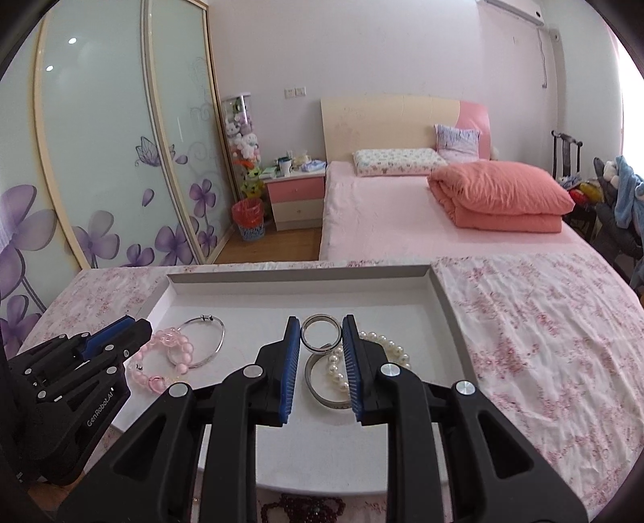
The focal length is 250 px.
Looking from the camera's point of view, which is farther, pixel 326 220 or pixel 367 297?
pixel 326 220

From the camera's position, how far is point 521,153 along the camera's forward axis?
1722 mm

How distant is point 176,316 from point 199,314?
35 millimetres

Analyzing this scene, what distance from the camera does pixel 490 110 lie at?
5.115 ft

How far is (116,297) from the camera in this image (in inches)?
12.11

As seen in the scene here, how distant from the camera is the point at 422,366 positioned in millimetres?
184

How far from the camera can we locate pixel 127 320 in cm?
14.7

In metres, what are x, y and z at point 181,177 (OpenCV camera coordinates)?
(-0.907, -0.541, 1.362)

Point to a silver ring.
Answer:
[320, 330]

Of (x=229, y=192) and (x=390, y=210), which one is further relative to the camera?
(x=229, y=192)

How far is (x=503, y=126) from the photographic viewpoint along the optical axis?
161.6cm

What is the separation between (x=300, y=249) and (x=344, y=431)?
5.380ft

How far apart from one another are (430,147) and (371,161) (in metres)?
0.66

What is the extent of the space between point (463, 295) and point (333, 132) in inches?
74.05

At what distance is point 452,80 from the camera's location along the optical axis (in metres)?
1.48

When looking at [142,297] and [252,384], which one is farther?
[142,297]

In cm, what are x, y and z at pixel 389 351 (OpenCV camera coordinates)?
(5.7, 7.7, 19.5)

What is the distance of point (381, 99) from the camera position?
163.3cm
